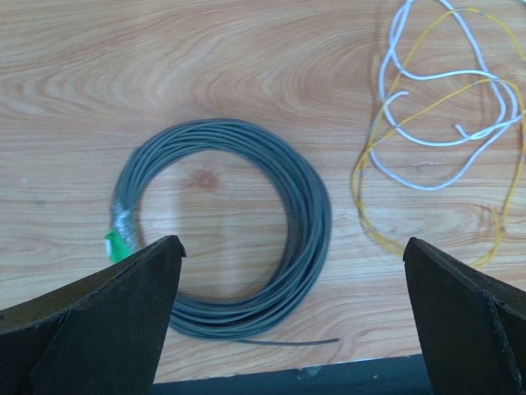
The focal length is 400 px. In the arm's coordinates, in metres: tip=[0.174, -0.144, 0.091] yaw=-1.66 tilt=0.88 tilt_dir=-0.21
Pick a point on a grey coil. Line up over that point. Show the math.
Grey coil: at (229, 321)
Spot straight below the gripper: (272, 231)
Error right in the picture ≈ -0.024 m
Error up in the picture ≈ -0.050 m
Picture right, in the arm's axes = (cos(yaw), sin(yaw)) = (cos(-1.66), sin(-1.66)) = (-0.089, -0.996)
Picture up, in the arm's axes = (-sin(yaw), cos(yaw)) = (0.996, -0.089)
Move = error right × picture right + error up × picture up = -0.024 × (-0.089, -0.996) + (-0.050) × (0.996, -0.089) = (-0.048, 0.028) m
Goal = tip + move = (0.174, -0.144) + (-0.048, 0.028) = (0.126, -0.116) m
Length of the move = √((-0.048)² + 0.028²) = 0.056 m
Lined up already (within 0.02 m)? 0.056 ≥ 0.02, so no
